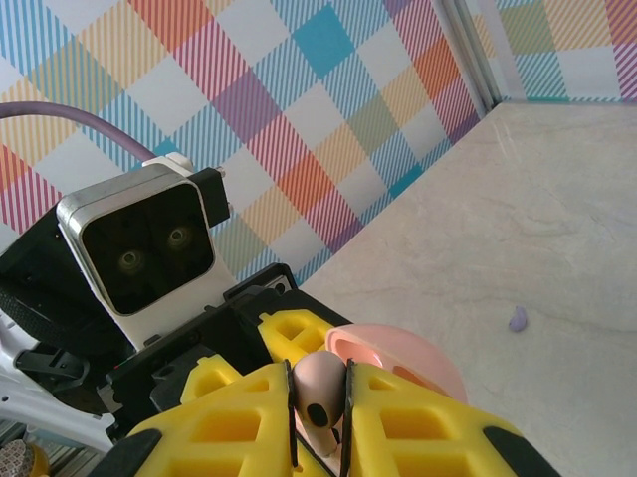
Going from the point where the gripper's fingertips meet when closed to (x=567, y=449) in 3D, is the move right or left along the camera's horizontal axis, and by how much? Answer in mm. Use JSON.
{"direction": "right", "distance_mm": 215}

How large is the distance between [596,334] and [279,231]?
20.12 inches

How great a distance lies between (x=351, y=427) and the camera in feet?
0.224

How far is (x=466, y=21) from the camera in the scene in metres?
0.728

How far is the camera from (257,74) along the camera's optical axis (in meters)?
0.636

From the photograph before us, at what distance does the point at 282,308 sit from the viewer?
0.506 ft

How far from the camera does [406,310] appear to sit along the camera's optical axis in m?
0.541

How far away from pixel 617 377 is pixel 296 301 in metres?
0.351

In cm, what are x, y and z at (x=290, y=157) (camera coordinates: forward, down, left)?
(70.4, -14.8, 4.2)

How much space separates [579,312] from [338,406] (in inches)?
16.64

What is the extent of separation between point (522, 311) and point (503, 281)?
52mm

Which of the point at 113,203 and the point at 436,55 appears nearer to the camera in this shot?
the point at 113,203

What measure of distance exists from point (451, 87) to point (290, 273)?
744 mm

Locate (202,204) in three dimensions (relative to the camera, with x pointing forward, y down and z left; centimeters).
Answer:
(14.1, -1.3, 4.0)

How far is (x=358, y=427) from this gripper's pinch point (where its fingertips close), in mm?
31

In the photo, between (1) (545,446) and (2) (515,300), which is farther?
(2) (515,300)

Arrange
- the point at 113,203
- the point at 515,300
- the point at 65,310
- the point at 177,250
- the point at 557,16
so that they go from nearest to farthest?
the point at 113,203
the point at 177,250
the point at 65,310
the point at 515,300
the point at 557,16

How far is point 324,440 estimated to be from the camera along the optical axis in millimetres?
89

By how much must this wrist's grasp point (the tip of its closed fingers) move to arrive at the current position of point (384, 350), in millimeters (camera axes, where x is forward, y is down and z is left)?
(11, -6, -17)

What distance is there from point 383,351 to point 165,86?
605 millimetres

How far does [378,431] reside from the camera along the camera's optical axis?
0.201 ft

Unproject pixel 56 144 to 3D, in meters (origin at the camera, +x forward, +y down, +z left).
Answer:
(0.561, -0.138, 0.373)

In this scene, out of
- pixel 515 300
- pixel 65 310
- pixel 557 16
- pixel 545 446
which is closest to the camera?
pixel 65 310

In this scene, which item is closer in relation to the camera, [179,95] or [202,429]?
[202,429]

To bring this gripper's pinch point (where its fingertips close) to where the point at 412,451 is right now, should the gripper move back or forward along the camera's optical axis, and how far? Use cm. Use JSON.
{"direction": "back", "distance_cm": 3.7}

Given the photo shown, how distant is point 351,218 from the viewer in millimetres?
799

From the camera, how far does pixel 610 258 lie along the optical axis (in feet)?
1.393
